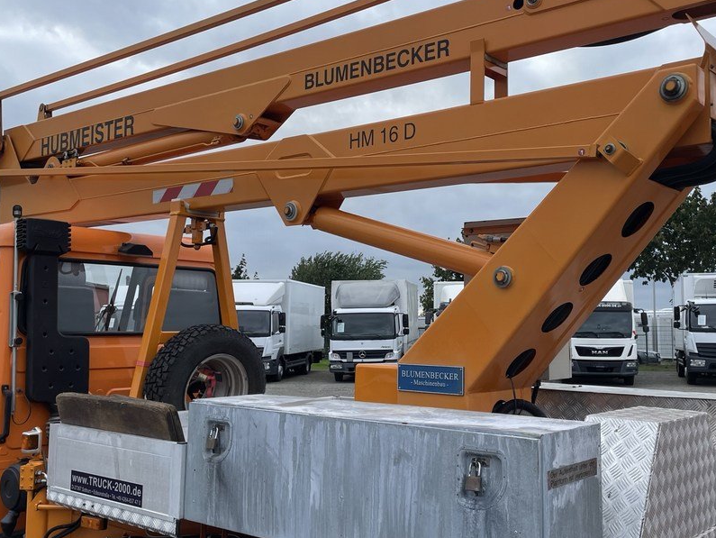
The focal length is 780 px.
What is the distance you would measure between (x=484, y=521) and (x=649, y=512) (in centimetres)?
69

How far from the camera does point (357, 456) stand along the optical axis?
8.34 ft

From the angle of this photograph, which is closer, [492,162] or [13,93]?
[492,162]

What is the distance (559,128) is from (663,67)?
0.49m

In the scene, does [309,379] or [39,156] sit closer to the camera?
[39,156]

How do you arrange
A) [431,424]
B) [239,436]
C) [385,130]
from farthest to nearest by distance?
[385,130] > [239,436] > [431,424]

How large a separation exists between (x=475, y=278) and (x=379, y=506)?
1.23m

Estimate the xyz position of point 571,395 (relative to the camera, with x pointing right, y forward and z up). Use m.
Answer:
(1.13, 4.09, -0.67)

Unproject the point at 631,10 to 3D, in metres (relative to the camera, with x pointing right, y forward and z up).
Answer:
(1.14, 3.18, 1.08)

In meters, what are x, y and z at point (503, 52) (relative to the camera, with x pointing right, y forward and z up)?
(0.68, 3.62, 1.01)

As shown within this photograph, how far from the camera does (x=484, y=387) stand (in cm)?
338

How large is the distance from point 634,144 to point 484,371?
112 centimetres

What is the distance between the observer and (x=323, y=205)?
4144mm

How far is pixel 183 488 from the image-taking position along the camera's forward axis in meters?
3.20

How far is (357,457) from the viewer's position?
8.34 ft

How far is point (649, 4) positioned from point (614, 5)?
5.9 inches

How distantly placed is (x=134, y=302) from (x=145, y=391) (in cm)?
105

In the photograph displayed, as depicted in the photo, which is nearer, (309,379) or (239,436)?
(239,436)

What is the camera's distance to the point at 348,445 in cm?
257

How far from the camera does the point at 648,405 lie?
12.8 ft

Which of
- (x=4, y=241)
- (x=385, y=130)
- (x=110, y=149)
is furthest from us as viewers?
(x=110, y=149)

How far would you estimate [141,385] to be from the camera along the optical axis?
4.37 metres

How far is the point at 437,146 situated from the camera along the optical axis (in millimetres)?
3721
